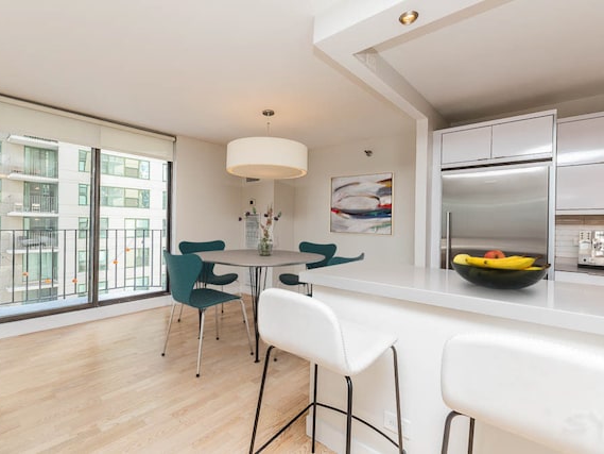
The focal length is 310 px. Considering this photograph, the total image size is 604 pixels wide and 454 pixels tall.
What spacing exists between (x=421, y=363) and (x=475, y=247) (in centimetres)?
201

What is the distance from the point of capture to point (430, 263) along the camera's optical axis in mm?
3177

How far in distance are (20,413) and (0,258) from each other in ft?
6.91

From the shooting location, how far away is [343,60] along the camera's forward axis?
6.37 feet

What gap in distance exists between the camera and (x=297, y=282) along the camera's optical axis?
332 centimetres

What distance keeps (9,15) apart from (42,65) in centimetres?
60

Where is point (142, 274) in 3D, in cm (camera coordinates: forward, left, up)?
(439, 229, -69)

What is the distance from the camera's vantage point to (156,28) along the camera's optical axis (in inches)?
73.0

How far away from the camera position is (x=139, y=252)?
14.3 feet

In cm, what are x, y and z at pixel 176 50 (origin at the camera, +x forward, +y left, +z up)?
(209, 85, 120)

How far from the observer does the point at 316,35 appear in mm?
1771

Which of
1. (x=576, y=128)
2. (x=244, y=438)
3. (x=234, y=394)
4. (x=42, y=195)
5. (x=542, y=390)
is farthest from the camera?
(x=42, y=195)

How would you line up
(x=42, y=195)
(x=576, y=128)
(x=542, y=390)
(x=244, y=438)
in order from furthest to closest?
1. (x=42, y=195)
2. (x=576, y=128)
3. (x=244, y=438)
4. (x=542, y=390)

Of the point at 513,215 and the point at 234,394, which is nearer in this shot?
the point at 234,394

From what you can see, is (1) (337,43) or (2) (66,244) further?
(2) (66,244)

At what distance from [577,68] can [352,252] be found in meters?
2.90

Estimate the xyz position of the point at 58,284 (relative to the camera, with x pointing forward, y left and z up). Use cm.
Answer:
(353, 284, -67)

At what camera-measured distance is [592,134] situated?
2604 mm

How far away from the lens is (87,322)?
335cm

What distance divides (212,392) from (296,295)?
4.53 feet

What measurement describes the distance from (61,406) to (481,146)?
12.4 feet

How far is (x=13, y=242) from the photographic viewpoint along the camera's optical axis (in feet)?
10.3

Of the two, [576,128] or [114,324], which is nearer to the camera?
[576,128]
